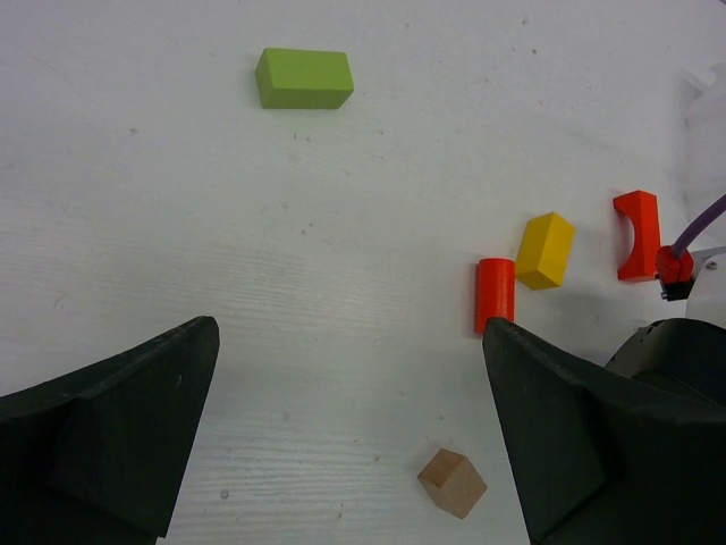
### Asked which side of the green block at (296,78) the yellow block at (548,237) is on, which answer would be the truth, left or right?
right

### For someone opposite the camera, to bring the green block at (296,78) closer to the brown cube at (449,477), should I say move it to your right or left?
left

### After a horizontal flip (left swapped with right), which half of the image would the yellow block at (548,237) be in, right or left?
left

